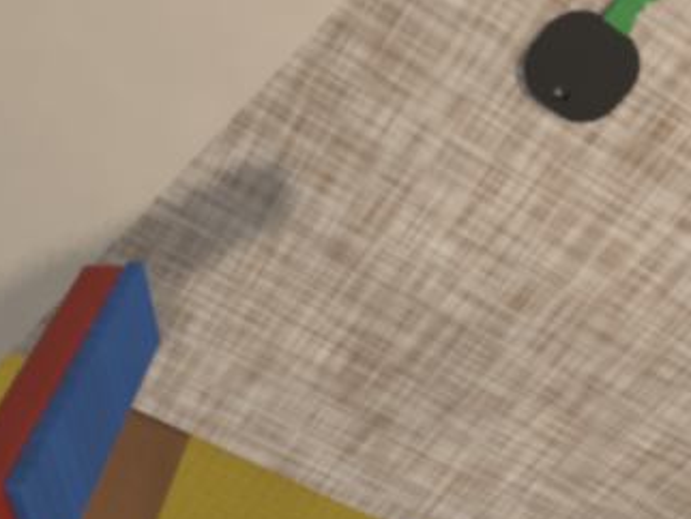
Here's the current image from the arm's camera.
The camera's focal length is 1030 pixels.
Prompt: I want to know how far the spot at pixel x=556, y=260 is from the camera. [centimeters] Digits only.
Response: 28.7

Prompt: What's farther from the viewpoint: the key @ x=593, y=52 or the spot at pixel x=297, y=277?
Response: spot at pixel x=297, y=277

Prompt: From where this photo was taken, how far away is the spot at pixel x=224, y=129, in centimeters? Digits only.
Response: 28.0

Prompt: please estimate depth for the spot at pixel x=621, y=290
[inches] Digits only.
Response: 11.4

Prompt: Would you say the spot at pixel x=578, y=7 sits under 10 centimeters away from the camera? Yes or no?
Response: No

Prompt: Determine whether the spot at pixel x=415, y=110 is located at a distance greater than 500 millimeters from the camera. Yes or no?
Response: No

